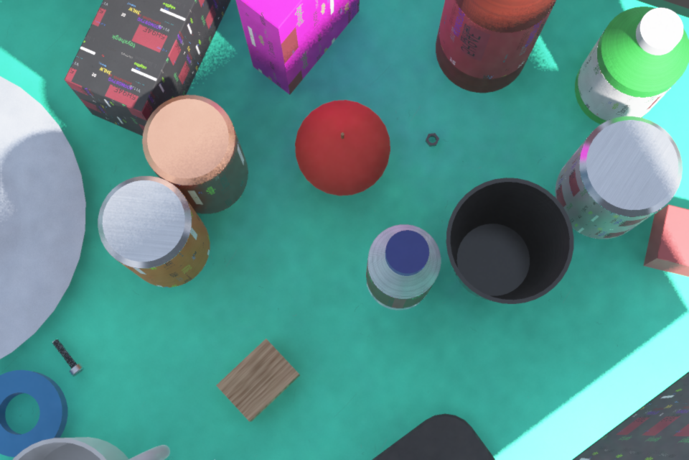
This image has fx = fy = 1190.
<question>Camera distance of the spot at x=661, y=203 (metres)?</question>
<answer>0.845 m</answer>
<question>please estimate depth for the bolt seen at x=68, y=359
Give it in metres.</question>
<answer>0.928 m</answer>
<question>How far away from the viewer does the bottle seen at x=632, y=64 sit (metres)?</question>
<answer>0.851 m</answer>
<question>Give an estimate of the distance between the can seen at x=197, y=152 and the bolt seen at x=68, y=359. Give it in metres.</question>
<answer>0.211 m</answer>
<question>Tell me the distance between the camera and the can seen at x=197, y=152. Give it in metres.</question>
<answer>0.838 m</answer>
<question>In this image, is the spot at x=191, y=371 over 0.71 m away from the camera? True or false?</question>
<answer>true</answer>
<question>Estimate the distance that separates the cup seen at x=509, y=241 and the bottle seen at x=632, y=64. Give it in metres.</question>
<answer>0.176 m</answer>
